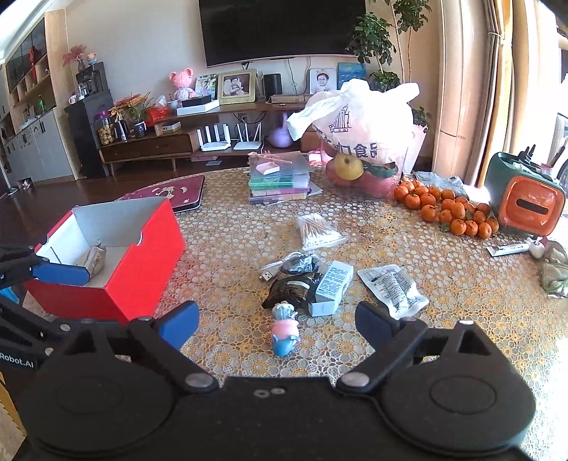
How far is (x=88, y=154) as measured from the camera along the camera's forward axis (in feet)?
7.102

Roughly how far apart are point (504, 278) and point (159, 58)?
262.6cm

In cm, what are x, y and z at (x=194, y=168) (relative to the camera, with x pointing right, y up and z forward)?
(-70.8, 61.5, 208.1)

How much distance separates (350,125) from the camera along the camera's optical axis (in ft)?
1.487

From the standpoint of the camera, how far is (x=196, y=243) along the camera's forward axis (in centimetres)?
49.2

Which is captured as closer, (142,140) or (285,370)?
(285,370)

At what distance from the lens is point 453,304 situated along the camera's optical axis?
0.325 meters

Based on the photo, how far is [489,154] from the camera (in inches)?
41.28

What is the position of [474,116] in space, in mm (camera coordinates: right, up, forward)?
(1137, 729, 1089)

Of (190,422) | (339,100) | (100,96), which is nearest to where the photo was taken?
(190,422)

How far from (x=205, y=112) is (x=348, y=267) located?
1.782 metres

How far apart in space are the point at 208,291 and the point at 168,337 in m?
0.312

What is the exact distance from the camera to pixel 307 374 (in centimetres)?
27.9

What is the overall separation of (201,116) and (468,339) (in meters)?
2.126

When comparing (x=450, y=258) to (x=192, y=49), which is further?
(x=192, y=49)

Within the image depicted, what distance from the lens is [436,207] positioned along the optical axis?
522 millimetres

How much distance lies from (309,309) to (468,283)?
10.66 inches

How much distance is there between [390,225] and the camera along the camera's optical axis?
48.9 centimetres

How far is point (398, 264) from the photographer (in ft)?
1.323

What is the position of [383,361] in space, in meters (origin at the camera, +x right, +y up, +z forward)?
(0.028, -0.032, 0.062)

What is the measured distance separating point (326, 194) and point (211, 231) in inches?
10.66

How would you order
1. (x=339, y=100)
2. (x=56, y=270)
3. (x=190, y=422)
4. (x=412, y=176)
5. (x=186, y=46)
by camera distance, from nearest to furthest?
1. (x=190, y=422)
2. (x=56, y=270)
3. (x=339, y=100)
4. (x=412, y=176)
5. (x=186, y=46)

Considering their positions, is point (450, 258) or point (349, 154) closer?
point (450, 258)
